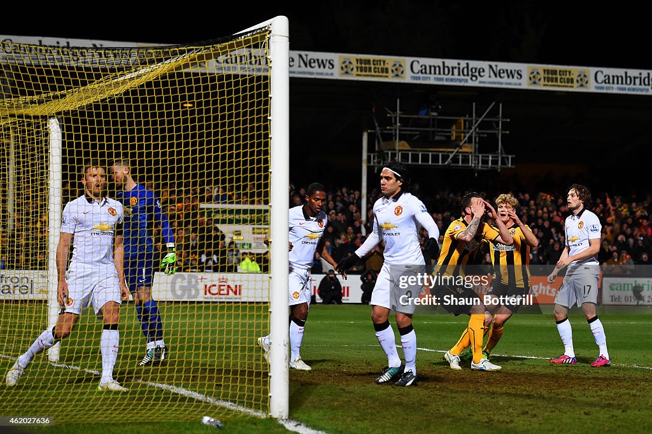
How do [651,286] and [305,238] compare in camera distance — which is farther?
[651,286]

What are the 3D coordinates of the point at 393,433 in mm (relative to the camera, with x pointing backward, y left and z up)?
(-11031, -511, -1648)

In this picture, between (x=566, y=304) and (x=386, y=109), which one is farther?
(x=386, y=109)

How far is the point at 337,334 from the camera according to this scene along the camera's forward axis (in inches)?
1062

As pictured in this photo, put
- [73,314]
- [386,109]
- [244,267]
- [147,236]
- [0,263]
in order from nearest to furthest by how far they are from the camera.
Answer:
[73,314]
[147,236]
[0,263]
[244,267]
[386,109]

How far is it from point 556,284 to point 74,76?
51.3ft

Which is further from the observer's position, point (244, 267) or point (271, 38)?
point (244, 267)

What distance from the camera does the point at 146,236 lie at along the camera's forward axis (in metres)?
18.0

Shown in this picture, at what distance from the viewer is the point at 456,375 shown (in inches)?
650

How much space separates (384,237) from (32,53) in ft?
13.9

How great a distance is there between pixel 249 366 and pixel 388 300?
3041 mm

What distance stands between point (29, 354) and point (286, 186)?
4320mm

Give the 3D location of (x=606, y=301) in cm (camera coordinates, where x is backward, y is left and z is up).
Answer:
(-4300, -831, -252)

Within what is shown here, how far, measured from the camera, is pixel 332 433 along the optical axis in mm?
10953

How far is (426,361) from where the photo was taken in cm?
1914

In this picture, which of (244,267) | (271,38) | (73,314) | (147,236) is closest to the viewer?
(271,38)

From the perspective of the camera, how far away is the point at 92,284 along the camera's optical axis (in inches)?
564

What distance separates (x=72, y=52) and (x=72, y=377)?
138 inches

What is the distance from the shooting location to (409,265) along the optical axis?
15.2 m

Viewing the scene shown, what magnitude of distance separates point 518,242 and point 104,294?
6.45 m

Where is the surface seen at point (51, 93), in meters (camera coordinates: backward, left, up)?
(-16.81, 3.18, 1.44)

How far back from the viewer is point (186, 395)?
541 inches

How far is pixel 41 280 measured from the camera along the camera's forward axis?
25078mm
